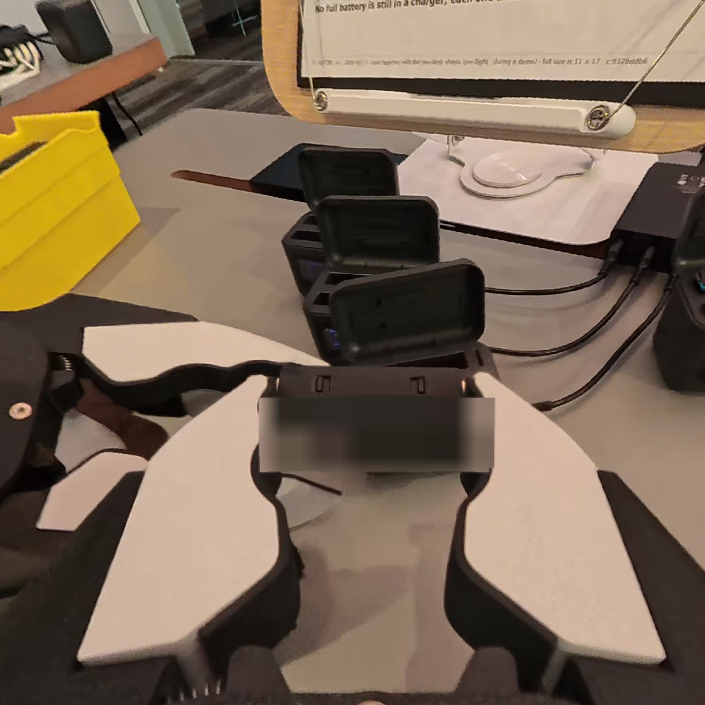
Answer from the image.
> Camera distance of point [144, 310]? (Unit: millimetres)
~185 mm
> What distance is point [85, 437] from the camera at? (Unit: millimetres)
~169 mm
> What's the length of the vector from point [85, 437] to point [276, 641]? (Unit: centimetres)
~13.0 cm
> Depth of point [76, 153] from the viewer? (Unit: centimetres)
~44.2 cm
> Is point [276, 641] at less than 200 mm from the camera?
yes
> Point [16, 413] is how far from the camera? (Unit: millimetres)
~150 mm
